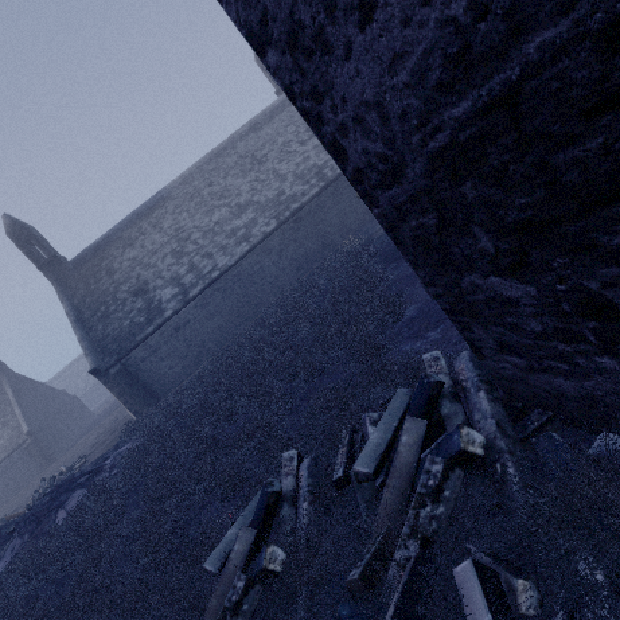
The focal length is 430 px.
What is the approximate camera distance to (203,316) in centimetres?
2168

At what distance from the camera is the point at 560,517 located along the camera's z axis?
8.12 ft

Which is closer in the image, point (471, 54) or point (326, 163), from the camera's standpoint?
point (471, 54)

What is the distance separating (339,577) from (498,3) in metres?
3.46

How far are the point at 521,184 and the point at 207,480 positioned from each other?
6.25 metres

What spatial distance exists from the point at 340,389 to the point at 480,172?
4.10 meters

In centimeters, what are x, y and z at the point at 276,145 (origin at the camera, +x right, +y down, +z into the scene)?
(-204, -966, 2632)

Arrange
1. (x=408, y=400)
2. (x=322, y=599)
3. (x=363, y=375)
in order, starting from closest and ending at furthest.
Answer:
(x=322, y=599) < (x=408, y=400) < (x=363, y=375)

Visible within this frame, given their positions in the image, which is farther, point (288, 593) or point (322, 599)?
point (288, 593)

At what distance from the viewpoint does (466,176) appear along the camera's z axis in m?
2.35

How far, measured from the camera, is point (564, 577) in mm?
2289

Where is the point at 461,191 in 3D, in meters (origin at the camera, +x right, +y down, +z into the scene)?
(0.84, -0.65, 2.45)

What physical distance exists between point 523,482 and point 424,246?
1.70 metres

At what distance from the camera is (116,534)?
25.5ft

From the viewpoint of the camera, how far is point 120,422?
24990 mm

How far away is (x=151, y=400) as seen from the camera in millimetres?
20736

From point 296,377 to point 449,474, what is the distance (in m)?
5.66

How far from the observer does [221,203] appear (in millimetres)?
24653

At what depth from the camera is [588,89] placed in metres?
1.57

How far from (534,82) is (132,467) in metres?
12.7

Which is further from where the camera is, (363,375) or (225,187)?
(225,187)

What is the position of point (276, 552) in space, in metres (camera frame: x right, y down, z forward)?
(-0.29, 2.09, 3.56)

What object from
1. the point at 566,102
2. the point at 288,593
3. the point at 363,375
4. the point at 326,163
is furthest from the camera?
the point at 326,163
